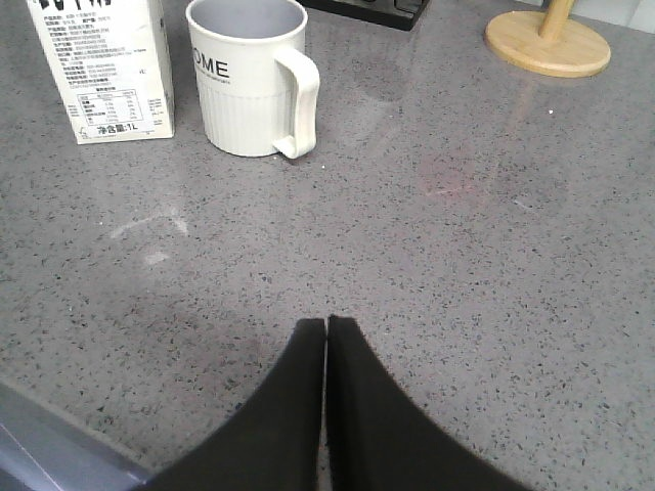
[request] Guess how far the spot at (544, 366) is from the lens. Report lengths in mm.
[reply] 280mm
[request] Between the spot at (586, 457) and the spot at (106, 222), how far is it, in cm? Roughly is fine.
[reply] 30cm
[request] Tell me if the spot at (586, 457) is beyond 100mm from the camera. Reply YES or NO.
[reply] YES
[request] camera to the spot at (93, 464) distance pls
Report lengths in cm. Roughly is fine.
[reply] 24cm
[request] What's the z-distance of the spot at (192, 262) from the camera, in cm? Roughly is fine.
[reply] 31cm
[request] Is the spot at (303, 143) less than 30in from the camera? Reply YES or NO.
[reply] YES
